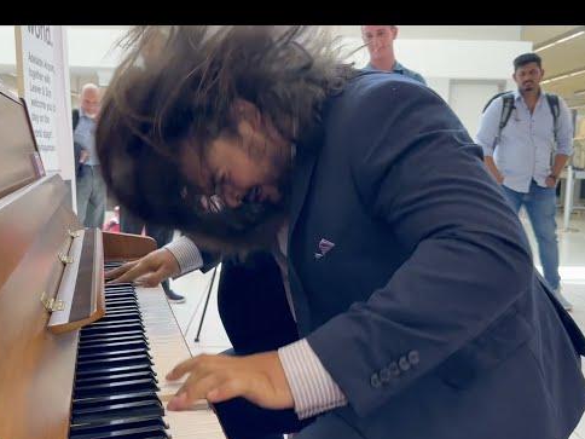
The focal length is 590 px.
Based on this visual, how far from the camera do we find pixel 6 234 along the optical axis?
90cm

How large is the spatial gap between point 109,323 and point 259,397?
1.89 feet

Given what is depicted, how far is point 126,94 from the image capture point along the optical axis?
3.35ft

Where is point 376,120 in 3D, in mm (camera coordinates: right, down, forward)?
(134, -158, 956)

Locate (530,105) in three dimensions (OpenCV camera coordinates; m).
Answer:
(1.79, -0.86, 4.53)

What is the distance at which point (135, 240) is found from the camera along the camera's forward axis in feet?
6.38

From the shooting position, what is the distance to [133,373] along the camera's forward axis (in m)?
1.00

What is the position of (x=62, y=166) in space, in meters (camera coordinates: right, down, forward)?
(-1.32, -0.30, 3.38)

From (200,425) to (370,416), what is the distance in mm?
265

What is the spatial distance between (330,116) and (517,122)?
3.89m

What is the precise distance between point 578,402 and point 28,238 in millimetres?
1057

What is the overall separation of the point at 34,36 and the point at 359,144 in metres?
2.27

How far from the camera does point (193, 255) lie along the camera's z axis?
5.58 ft

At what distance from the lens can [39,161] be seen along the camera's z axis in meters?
1.65

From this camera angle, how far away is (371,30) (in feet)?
11.5

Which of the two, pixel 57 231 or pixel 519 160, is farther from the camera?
pixel 519 160

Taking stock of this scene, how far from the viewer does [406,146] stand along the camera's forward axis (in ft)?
2.99

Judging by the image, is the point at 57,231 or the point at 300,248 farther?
the point at 57,231

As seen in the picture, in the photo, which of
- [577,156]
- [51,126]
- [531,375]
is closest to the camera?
[531,375]

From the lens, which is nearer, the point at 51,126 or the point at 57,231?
the point at 57,231

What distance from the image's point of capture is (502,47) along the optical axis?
7871 millimetres

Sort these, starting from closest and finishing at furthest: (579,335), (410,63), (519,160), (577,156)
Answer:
(579,335) → (519,160) → (410,63) → (577,156)

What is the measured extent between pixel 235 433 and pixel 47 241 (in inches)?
26.1
